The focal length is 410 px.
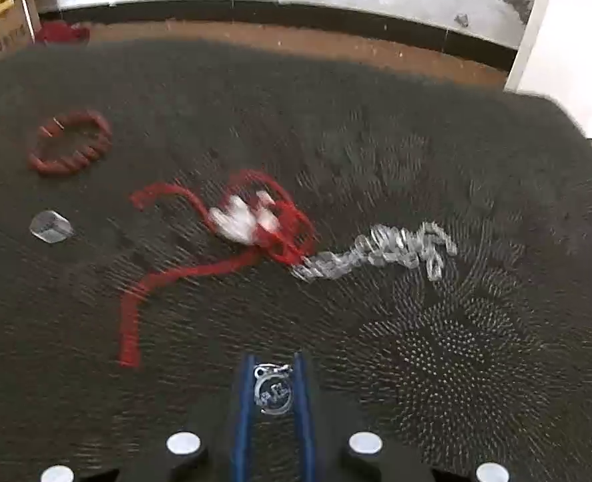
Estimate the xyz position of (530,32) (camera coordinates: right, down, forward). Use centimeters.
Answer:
(58.8, -52.4, 80.1)

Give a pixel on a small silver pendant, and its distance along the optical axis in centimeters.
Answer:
[272, 392], 11.9 centimeters

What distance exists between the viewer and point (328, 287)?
20.0 centimetres

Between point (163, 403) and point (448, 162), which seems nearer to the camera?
point (163, 403)

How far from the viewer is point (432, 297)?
20.0 centimetres

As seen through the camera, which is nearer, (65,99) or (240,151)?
(240,151)

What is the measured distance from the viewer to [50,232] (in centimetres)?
21.1

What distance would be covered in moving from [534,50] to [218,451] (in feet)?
3.588

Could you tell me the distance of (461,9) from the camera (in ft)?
4.011

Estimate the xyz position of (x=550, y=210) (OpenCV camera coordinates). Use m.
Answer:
(0.180, -0.024, 0.249)

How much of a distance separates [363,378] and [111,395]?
11.2 centimetres

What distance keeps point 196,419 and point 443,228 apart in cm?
18.6

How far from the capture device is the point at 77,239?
20.8 centimetres

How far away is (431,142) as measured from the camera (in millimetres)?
280

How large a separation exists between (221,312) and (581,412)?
196 mm

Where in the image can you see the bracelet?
(69, 142)

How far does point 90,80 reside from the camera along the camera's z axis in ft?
1.034

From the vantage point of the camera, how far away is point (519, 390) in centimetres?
17.0

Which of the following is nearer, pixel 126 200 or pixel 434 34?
pixel 126 200
